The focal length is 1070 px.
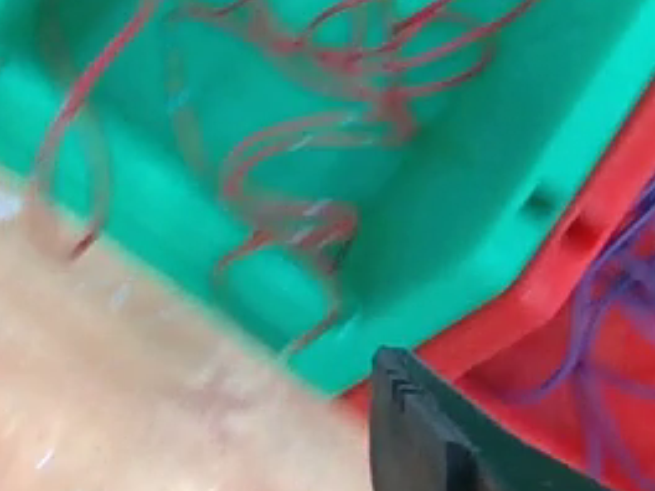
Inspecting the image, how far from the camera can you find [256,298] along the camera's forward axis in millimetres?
239

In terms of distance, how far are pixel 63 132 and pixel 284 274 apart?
5.7 cm

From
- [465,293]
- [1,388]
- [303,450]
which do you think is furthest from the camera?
[303,450]

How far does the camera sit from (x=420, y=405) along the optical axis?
12.1 cm

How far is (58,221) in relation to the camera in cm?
26.6

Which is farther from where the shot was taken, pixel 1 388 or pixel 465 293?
pixel 1 388

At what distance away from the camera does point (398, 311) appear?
0.744 feet

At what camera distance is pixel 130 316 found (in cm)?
27.2

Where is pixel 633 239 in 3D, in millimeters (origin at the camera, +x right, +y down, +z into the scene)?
(80, -2, 291)

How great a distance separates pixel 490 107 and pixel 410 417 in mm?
139

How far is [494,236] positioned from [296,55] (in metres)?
0.088

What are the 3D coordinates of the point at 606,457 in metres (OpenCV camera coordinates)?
(0.075, 0.058, 0.300)

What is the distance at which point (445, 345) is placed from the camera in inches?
9.01

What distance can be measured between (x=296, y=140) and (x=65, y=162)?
7.1cm

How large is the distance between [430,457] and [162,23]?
17.8cm

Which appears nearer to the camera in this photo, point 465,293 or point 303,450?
point 465,293

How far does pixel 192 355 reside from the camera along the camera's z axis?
0.907 ft

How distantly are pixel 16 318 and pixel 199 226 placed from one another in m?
0.066

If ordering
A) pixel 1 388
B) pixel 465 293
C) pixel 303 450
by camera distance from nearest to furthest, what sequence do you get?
1. pixel 465 293
2. pixel 1 388
3. pixel 303 450

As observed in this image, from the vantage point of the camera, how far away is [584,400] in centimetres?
29.7

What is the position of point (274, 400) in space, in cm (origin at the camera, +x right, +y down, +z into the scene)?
(-1.5, 4.1, 28.3)

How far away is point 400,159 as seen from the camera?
28.0 cm
